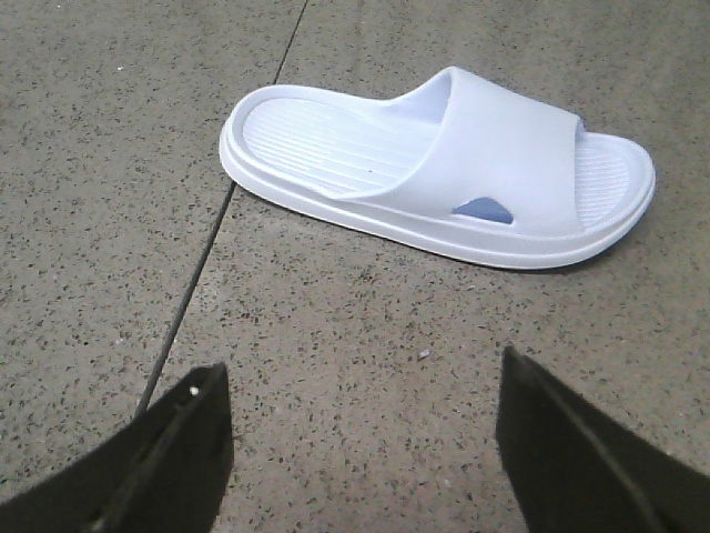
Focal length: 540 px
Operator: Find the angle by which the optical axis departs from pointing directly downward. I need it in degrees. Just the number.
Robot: 38
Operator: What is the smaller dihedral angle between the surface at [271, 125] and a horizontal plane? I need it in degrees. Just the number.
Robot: 10
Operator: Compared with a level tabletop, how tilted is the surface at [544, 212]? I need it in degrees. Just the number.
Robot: 41
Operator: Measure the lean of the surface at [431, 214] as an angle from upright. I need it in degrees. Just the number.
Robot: 13
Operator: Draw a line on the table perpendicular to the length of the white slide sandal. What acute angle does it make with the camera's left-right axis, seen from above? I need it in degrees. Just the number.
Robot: 81
